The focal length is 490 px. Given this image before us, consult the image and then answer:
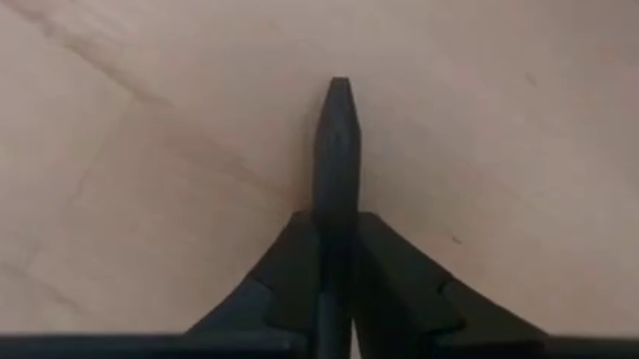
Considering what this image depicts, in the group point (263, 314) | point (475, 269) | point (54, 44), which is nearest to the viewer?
point (263, 314)

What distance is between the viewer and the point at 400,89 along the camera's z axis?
10.5 cm

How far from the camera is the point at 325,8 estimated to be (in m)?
0.10

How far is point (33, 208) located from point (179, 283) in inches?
1.33

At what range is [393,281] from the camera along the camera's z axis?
7.5cm

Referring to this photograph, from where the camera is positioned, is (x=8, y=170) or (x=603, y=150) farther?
(x=603, y=150)

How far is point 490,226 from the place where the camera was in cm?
11.3

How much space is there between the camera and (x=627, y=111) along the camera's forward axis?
0.377 ft

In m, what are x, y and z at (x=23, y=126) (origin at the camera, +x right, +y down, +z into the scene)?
(-0.060, -0.011, 0.093)

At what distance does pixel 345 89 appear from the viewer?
3.95 inches

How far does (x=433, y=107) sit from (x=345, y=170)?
1.03 inches

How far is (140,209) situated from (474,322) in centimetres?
6.8

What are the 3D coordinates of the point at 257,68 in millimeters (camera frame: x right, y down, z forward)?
(-13, -23, 99)

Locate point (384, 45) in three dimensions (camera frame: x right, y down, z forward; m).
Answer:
(0.013, -0.028, 0.103)

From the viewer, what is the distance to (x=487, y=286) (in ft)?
0.38

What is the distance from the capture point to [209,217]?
102 millimetres

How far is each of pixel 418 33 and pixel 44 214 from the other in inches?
3.41

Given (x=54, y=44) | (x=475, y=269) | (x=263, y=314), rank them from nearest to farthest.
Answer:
(x=263, y=314) → (x=54, y=44) → (x=475, y=269)

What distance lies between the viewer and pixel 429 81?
10.6cm

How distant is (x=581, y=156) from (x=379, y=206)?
4.8 cm

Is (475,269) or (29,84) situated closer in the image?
(29,84)

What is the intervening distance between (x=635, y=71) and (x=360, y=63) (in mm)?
63

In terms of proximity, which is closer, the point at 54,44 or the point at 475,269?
the point at 54,44
